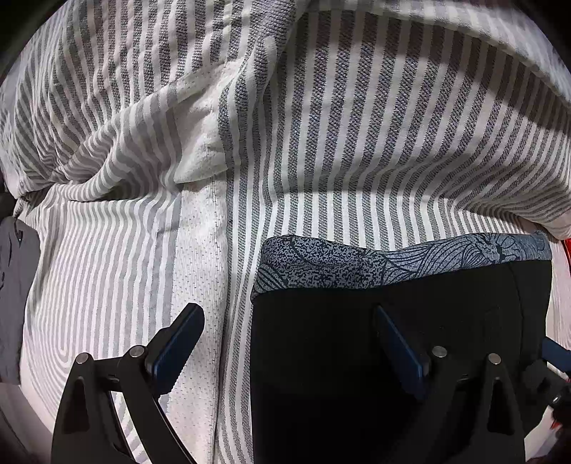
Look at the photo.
For this image, determine the depth of the spot at pixel (249, 409).
A. 271 mm
B. 136 mm
Answer: B
Who's farther from the camera here, the spot at pixel (432, 100) or the spot at pixel (105, 174)?
A. the spot at pixel (432, 100)
B. the spot at pixel (105, 174)
Answer: B
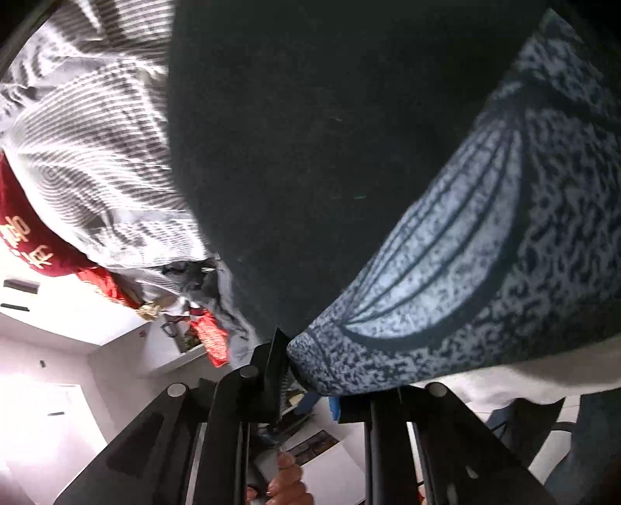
For this image, determine the depth of the spot at pixel (156, 297).
A. 230 mm
B. 1041 mm
C. 2215 mm
D. 489 mm
Answer: B
Who's farther from the camera here, the spot at pixel (162, 108) or the spot at pixel (133, 291)?
A. the spot at pixel (162, 108)
B. the spot at pixel (133, 291)
Answer: B
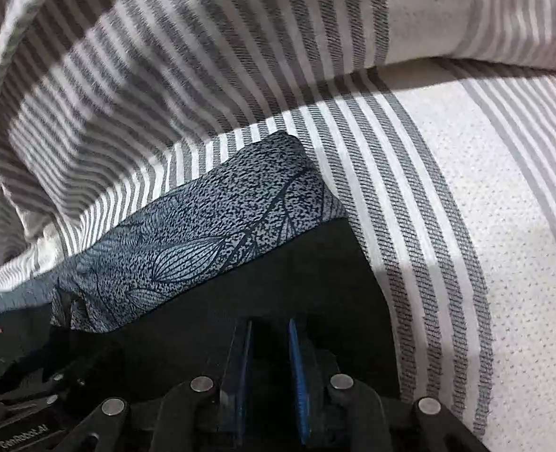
For this image, determine the depth of the spot at pixel (454, 241).
A. 71 mm
B. 40 mm
C. 125 mm
Answer: C
Who's farther from the camera here, the spot at pixel (455, 184) or the spot at pixel (359, 82)?
A. the spot at pixel (359, 82)
B. the spot at pixel (455, 184)
Answer: A
